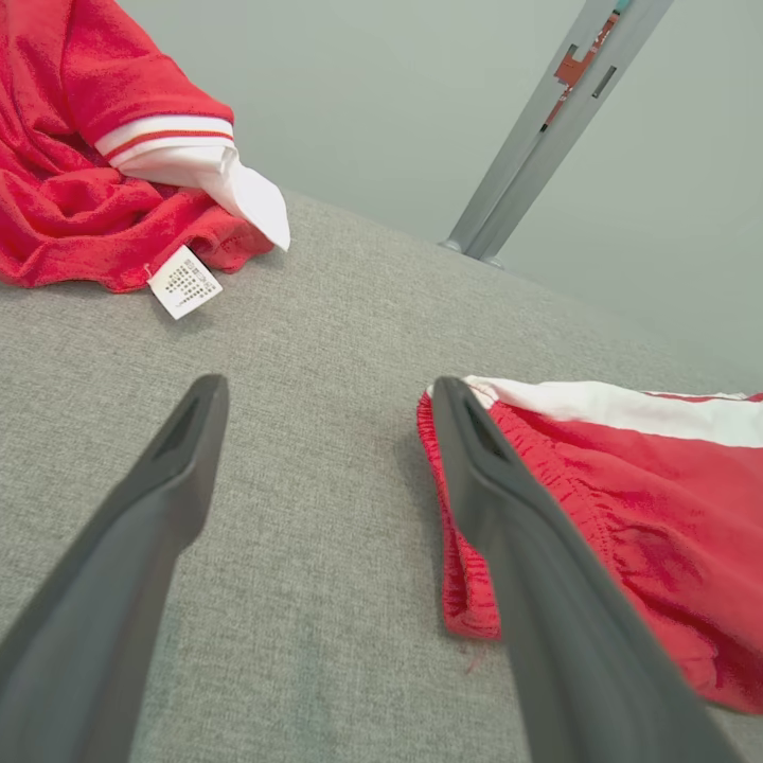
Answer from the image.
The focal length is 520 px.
Would you mind estimating how wide the label at pixel (x=184, y=284) is, in millimetres? Use a full sentence.
Answer:
The span of the label at pixel (x=184, y=284) from edge to edge is 25 millimeters.
how far between the label at pixel (x=184, y=284) and the garment at pixel (x=53, y=123)
In millimetres, please. Use a full sentence.
Answer:
As the crow flies, the label at pixel (x=184, y=284) to the garment at pixel (x=53, y=123) is 112 millimeters.
